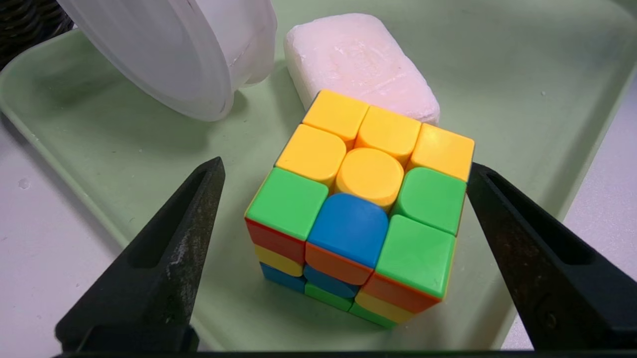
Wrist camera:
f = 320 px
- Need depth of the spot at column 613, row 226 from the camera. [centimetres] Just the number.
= 15.4
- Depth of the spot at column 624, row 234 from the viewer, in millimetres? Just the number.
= 151
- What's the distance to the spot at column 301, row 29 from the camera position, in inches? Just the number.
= 6.9
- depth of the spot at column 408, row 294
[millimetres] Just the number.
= 82
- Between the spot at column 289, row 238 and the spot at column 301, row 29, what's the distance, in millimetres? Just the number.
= 134
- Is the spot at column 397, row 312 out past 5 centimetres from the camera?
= Yes
